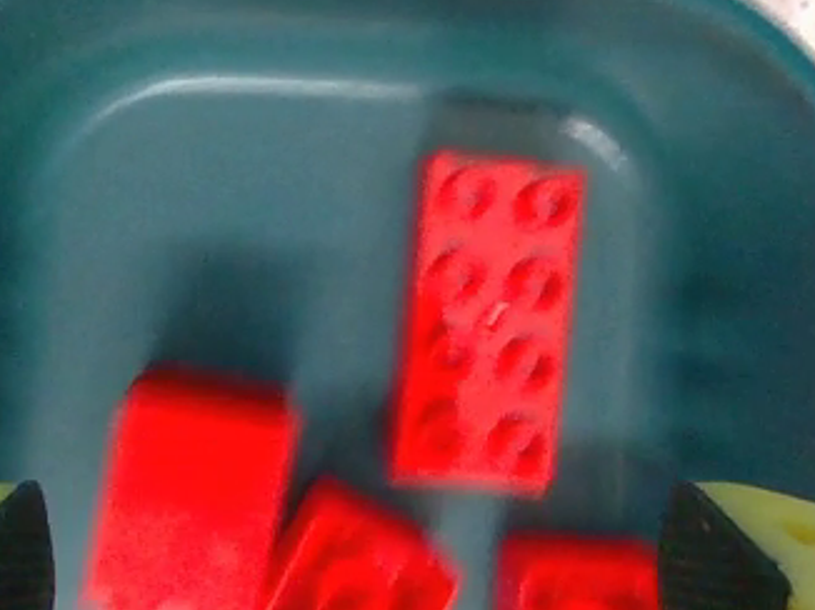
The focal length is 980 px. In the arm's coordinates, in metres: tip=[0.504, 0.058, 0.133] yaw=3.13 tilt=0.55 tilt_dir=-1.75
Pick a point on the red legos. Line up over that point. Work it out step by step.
Red legos: pixel (488, 318)
Where the gripper would land: (301, 379)
Gap right in the image ≈ 0.036 m
Gap up in the image ≈ 0.013 m
Image right, in the arm's axes = (cos(yaw), sin(yaw)) = (cos(3.13), sin(3.13)) = (-1.000, 0.012)
Image up, in the arm's axes = (-sin(yaw), cos(yaw)) = (-0.012, -1.000)
Move = gap right · image right + gap up · image up = 0.036 · (-1.000, 0.012) + 0.013 · (-0.012, -1.000) = (-0.036, -0.013) m
Goal = tip + move = (0.504, 0.058) + (-0.036, -0.013) = (0.468, 0.045) m
Distance to move = √((-0.036)² + (-0.013)²) = 0.038 m
Lined up before moving (within 0.02 m)? 0.038 ≥ 0.02, so no
